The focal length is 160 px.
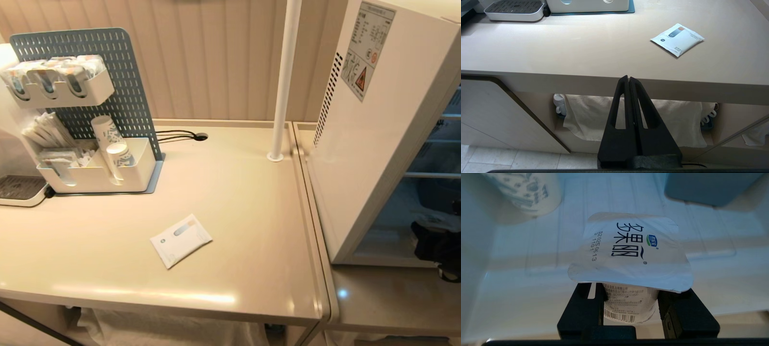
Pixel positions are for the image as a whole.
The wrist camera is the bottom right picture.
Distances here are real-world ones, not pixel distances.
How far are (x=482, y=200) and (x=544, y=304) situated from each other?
122 millimetres

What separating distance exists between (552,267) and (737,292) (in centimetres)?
18.6

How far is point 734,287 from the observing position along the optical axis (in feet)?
0.49

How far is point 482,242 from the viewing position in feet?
0.51

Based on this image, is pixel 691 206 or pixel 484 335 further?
pixel 691 206

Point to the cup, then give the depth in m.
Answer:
[629, 252], 0.091 m

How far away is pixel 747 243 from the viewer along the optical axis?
16.5cm

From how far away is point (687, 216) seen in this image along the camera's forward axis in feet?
0.59

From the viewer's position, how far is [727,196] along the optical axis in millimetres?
156

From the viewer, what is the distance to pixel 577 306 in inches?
3.31

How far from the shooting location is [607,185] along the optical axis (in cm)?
20.1

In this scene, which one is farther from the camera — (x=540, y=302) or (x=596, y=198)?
(x=596, y=198)

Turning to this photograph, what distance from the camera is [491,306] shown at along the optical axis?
0.14m

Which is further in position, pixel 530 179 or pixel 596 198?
pixel 596 198

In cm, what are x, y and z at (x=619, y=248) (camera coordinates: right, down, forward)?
(0.3, -0.7, 9.3)

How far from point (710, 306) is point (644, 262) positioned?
0.10 meters

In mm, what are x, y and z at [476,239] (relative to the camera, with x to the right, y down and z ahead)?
(-135, -20, 150)

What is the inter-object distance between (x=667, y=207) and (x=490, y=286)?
0.21 m
